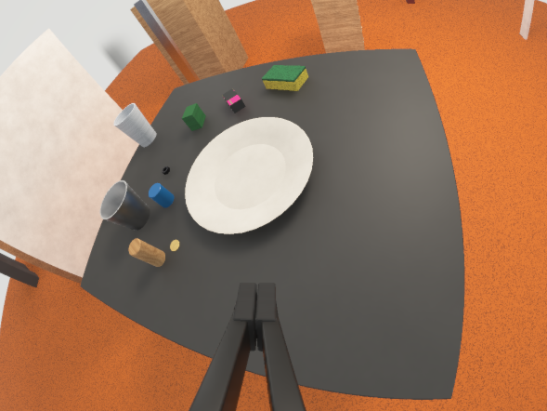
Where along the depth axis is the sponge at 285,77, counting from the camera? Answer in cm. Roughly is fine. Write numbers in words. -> forty-seven centimetres
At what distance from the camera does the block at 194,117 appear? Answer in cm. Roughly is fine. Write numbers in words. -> fifty-one centimetres
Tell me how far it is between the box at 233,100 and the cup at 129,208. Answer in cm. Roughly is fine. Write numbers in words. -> thirty-one centimetres
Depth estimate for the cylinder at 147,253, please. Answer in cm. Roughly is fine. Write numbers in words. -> thirty-six centimetres
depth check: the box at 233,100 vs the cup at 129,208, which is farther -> the box
